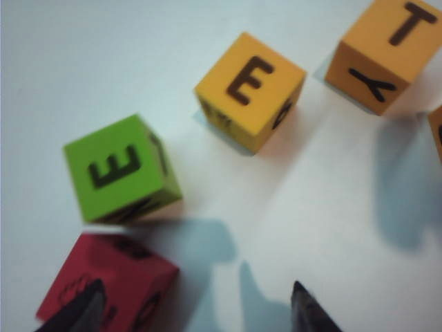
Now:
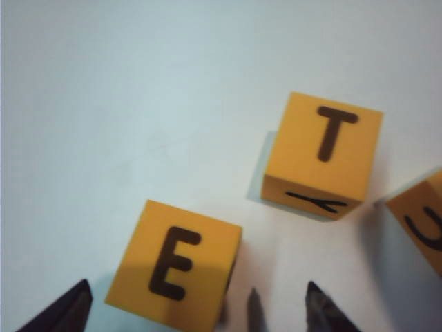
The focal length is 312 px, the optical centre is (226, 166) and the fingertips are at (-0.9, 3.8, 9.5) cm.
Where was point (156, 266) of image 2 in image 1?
[234, 79]
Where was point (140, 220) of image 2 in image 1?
[232, 45]
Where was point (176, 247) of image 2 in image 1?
[253, 70]
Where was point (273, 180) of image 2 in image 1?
[346, 49]
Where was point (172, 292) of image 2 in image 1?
[240, 98]
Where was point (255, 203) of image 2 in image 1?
[319, 82]
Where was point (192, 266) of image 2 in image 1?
[260, 86]
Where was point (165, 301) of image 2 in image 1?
[233, 103]
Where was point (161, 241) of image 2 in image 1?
[244, 64]
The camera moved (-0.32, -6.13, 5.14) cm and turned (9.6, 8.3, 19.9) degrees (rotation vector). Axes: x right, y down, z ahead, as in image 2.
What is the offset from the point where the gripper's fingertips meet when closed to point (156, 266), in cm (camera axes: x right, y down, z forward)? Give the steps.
In image 1: (234, 79)
Lens distortion: small
Corrected for the turn = (234, 79) rotated by (-9.6, -8.3, -19.9) degrees = (169, 142)
Disparity in y = 142 - 266 = -124 px
Pixels from centre = 142 - 166 = -24 px
Depth = (focal length * move down - pixels from centre * move ahead) / disparity = (312 * (-6.13) - (-24) * 5.14) / (-124) = (-1912.56 - (-123.36)) / (-124) = -1789.2 / (-124) = 14.4 cm
Right of the camera = (x - centre x) * depth / focal length = (156 - 226) * 14.4 / 312 = -3.2 cm
Down from the camera = (y - centre y) * depth / focal length = (266 - 166) * 14.4 / 312 = 4.6 cm
From the fingertips = (right, down, depth) - fingertips = (-3.2, 4.6, 14.4) - (-0.9, 3.8, 9.5) = (-2.3, 0.8, 4.9) cm
Between the fingers? no
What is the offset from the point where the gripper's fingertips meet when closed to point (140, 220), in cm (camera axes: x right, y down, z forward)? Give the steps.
In image 1: (232, 45)
Lens distortion: small
Corrected for the turn = (232, 45) rotated by (-9.6, -8.3, -19.9) degrees = (157, 112)
Disparity in y = 112 - 220 = -108 px
Pixels from centre = 112 - 166 = -54 px
Depth = (focal length * move down - pixels from centre * move ahead) / disparity = (312 * (-6.13) - (-54) * 5.14) / (-108) = (-1912.56 - (-277.56)) / (-108) = -1635 / (-108) = 15.1 cm
Right of the camera = (x - centre x) * depth / focal length = (140 - 226) * 15.1 / 312 = -4.2 cm
Down from the camera = (y - centre y) * depth / focal length = (220 - 166) * 15.1 / 312 = 2.6 cm
From the fingertips = (right, down, depth) - fingertips = (-4.2, 2.6, 15.1) - (-0.9, 3.8, 9.5) = (-3.3, -1.2, 5.6) cm
Between the fingers? no
